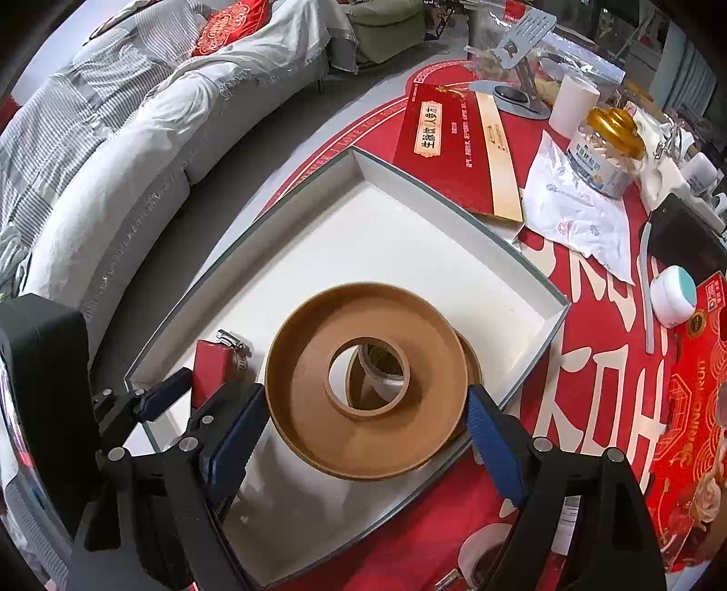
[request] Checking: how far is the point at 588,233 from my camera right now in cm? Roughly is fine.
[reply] Roughly 21 centimeters.
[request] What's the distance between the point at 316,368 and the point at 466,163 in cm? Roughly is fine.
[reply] approx 23 centimeters
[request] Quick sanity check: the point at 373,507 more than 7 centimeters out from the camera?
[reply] Yes.
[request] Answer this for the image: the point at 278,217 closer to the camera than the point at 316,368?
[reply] No.
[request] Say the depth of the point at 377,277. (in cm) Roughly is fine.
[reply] I'd say 20 centimeters.
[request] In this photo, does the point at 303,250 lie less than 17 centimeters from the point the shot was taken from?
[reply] No.
